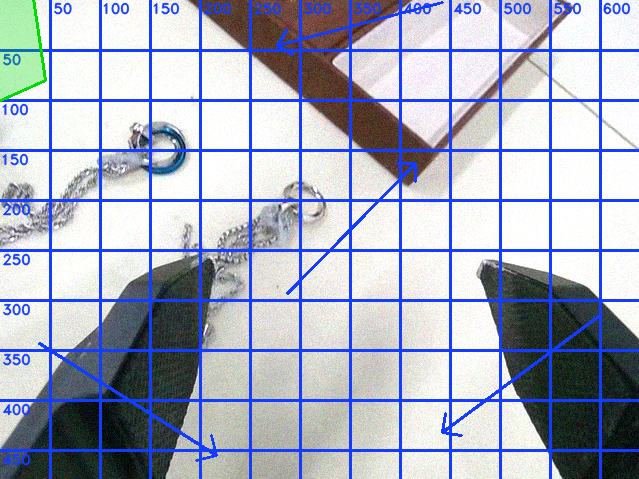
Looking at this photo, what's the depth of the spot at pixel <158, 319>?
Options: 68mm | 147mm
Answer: 68mm
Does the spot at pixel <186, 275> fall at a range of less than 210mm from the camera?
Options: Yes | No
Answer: Yes
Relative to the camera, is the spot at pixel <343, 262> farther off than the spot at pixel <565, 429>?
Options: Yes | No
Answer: Yes
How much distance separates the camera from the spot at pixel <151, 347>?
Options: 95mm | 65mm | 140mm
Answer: 65mm
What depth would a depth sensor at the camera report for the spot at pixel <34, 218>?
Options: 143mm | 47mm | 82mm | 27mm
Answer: 143mm
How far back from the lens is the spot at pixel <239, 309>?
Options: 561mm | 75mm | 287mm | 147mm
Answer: 147mm
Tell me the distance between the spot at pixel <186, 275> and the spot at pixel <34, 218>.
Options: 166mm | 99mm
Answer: 99mm
